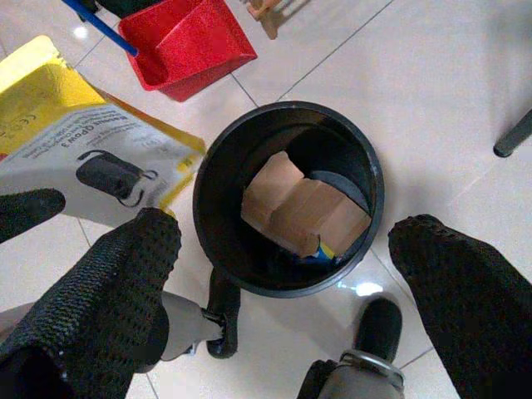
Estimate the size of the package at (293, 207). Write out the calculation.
True span ≈ 20.4 cm
Edge pixels: (253, 179), (349, 246)
Span in pixels = √((349 - 253)² + (246 - 179)²) = 117 px
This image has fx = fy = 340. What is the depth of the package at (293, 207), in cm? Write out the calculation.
Distance from the camera = focal length × true span / span in pixels = 340 × 20.4 / 117 = 59.3 cm
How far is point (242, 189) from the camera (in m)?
0.56
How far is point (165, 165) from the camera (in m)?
0.27
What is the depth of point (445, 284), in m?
0.08
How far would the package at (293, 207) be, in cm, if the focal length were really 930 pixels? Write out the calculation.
Distance from the camera = focal length × true span / span in pixels = 930 × 20.4 / 117 = 162.2 cm
